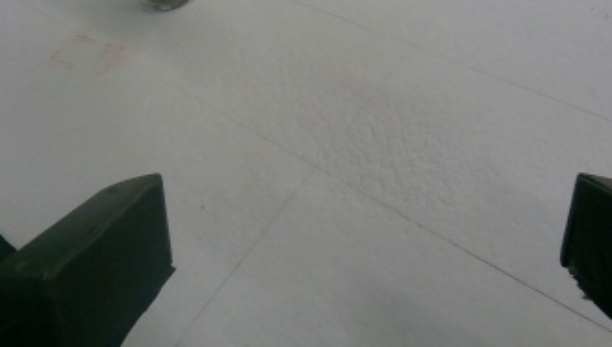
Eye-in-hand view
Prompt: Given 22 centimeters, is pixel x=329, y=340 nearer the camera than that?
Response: yes

